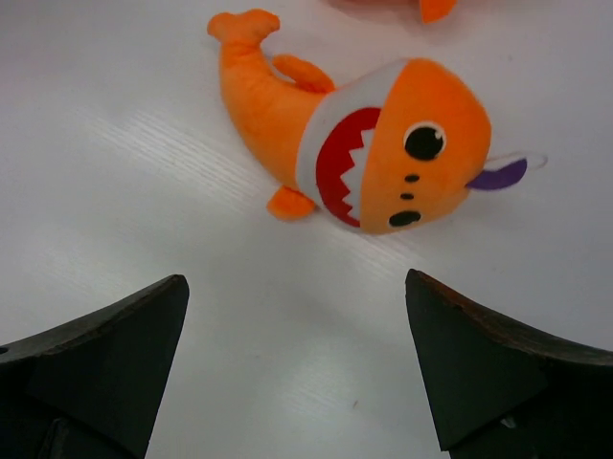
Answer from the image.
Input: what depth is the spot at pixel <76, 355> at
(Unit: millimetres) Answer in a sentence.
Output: In camera coordinates, the spot at pixel <76, 355> has a depth of 79mm.
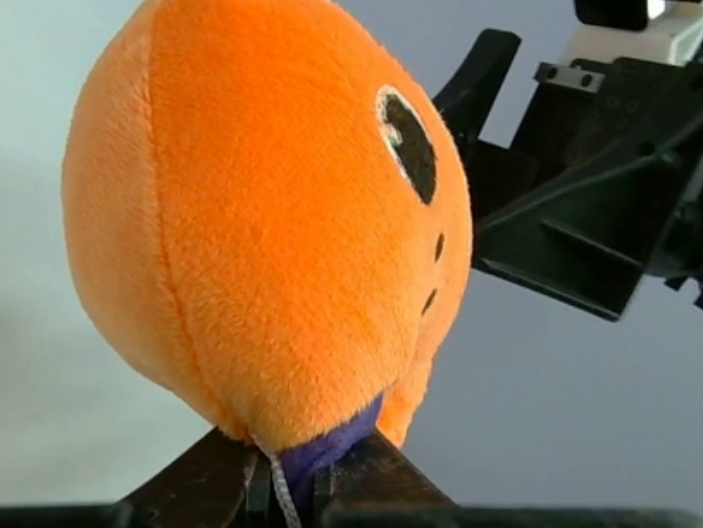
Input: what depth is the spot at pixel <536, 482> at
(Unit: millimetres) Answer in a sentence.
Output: In camera coordinates, the spot at pixel <536, 482> has a depth of 727mm.
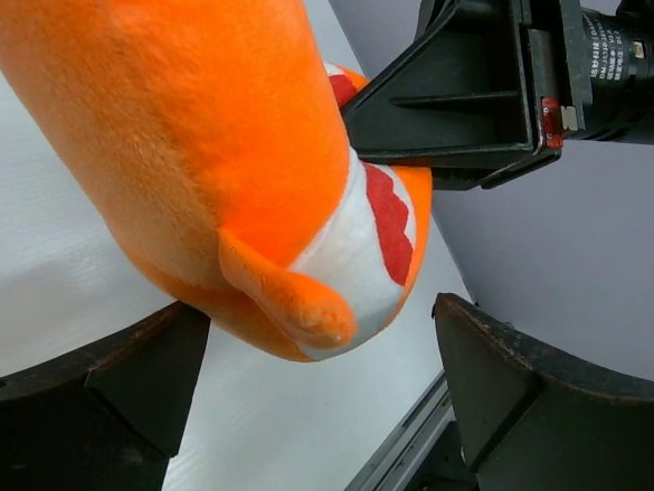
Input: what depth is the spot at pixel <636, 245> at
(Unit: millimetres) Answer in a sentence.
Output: In camera coordinates, the spot at pixel <636, 245> has a depth of 491mm.
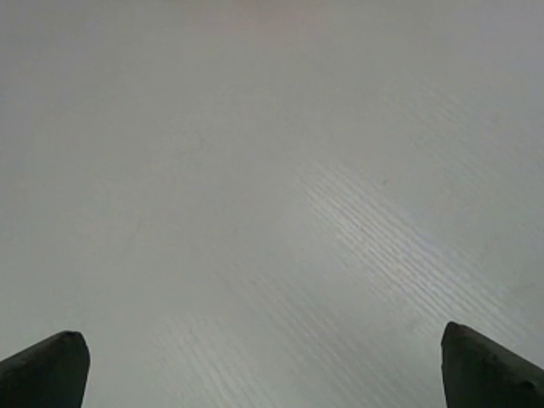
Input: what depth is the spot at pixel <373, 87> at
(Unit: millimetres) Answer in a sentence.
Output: In camera coordinates, the spot at pixel <373, 87> has a depth of 376mm.
